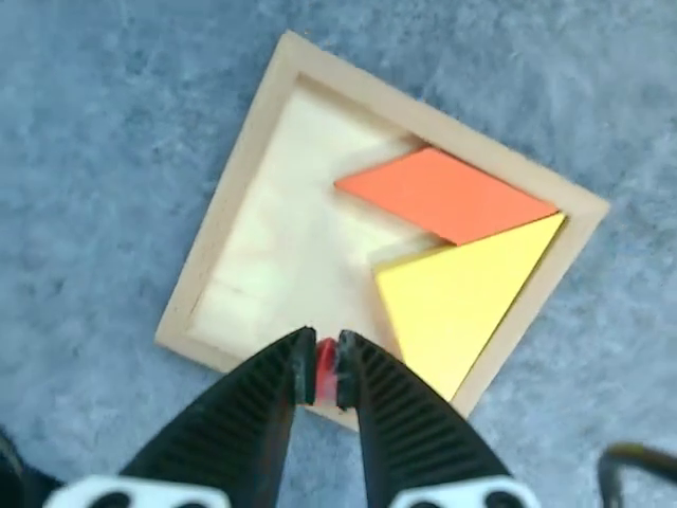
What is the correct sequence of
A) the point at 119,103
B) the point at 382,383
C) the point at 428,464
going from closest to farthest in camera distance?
the point at 428,464 → the point at 382,383 → the point at 119,103

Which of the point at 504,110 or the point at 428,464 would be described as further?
the point at 504,110

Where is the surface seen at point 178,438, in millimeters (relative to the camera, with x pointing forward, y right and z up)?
(86, -28, -34)

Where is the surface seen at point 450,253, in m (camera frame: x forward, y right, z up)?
(0.178, 0.043, -0.002)

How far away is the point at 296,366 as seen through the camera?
11.1cm

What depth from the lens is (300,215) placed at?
0.596 feet

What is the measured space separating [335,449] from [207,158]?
132 millimetres

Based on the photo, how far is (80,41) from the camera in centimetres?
16.6

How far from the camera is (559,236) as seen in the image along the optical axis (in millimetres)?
180

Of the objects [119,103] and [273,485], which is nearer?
[273,485]

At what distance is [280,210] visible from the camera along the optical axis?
181mm

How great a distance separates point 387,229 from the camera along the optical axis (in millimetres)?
183

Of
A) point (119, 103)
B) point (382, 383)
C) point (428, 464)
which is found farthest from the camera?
point (119, 103)

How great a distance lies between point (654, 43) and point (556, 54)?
1.32 inches

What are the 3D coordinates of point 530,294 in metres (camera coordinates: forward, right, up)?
(0.185, 0.075, -0.018)

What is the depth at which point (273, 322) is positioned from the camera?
7.60 inches

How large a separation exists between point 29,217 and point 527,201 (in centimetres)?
18.6

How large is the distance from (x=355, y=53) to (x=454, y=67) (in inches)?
1.36

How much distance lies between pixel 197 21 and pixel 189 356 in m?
0.126

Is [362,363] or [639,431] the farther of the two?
[639,431]

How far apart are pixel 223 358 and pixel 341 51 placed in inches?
4.99

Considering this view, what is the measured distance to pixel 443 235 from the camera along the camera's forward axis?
17.7 cm

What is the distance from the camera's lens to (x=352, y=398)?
0.110 metres
